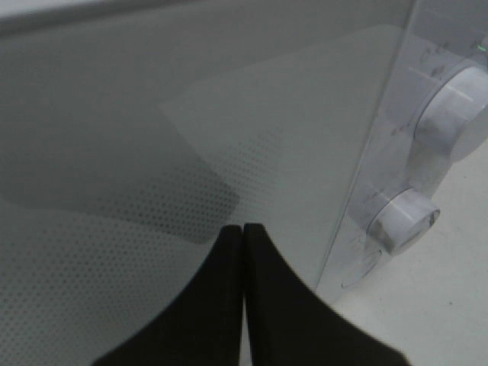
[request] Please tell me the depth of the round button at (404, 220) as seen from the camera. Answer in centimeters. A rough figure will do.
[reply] 17 cm from the camera.
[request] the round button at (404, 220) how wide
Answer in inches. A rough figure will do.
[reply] Looks like 1 in.
